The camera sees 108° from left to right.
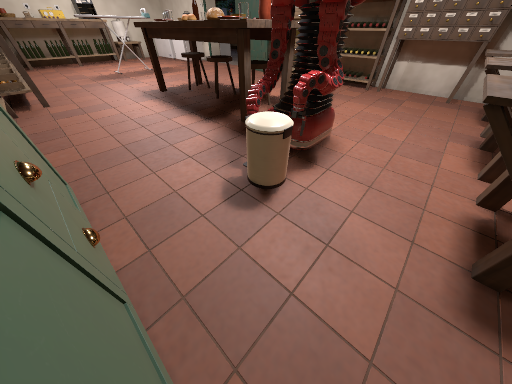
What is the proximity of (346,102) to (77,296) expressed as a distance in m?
2.89

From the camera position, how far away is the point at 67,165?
129.9 cm

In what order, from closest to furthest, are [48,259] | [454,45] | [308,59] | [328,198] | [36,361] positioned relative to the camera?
[36,361] → [48,259] → [328,198] → [308,59] → [454,45]

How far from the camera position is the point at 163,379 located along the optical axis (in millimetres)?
422

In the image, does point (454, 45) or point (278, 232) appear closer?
point (278, 232)

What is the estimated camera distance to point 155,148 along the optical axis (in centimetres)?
148.5

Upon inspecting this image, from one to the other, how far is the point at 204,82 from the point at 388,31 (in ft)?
9.05

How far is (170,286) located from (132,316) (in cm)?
18.3

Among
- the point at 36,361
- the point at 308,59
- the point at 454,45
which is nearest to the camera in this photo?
the point at 36,361

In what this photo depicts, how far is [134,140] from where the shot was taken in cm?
158.9

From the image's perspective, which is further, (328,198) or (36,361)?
(328,198)

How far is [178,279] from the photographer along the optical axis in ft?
2.34

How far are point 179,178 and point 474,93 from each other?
3.71m

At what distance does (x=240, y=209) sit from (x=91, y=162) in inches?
46.39

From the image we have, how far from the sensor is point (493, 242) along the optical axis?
33.14 inches

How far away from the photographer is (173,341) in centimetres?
57.3

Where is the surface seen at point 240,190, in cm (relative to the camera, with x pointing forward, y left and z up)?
(110.9, 9.2, 0.9)

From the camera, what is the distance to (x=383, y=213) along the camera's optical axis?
97.2 centimetres

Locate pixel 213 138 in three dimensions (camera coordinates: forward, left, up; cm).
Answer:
(162.2, 36.9, 46.4)

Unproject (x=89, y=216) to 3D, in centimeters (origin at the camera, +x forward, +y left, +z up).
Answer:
(95.0, 84.6, -12.5)

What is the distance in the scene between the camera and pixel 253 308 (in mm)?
641

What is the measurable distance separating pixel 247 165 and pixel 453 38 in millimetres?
2956
